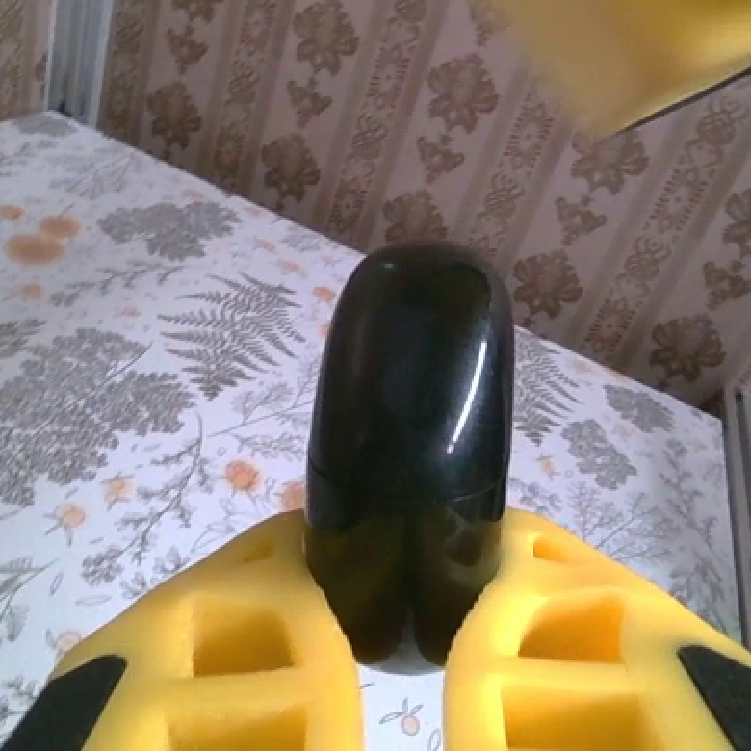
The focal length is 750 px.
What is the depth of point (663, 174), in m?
0.64
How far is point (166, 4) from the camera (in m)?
0.75
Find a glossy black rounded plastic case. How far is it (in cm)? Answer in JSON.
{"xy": [409, 443], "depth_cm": 6.7}
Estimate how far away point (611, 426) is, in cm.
58.2
